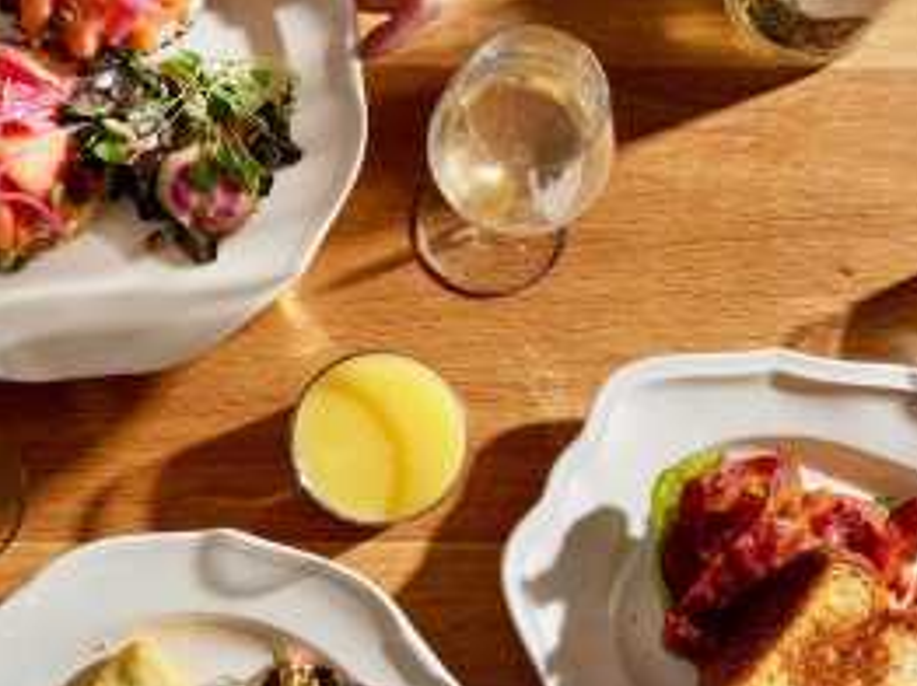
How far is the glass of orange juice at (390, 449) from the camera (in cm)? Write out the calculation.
Edges: (288, 439), (470, 439)
True size: about 8.6 cm
Size in the image = 470 - 288 = 182 px
Focal length: about 1450 px
Depth = focal length * true size / size in the image = 1450 * 8.6 / 182 = 68.5 cm
